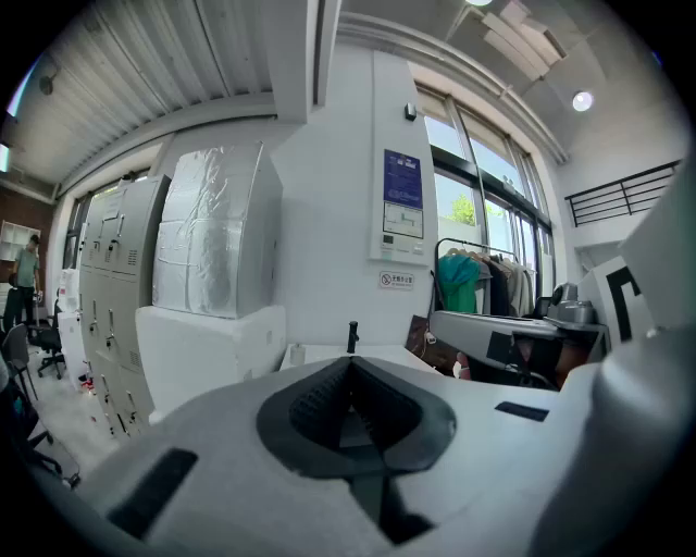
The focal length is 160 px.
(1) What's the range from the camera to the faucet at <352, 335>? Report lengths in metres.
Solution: 0.856 metres
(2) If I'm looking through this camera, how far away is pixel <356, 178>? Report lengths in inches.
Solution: 39.5 inches
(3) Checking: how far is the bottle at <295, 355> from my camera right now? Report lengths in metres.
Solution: 0.665 metres
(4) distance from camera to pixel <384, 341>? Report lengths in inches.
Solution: 39.3 inches
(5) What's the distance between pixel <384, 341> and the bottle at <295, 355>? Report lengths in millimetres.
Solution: 574 millimetres
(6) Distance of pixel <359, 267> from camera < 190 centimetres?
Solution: yes
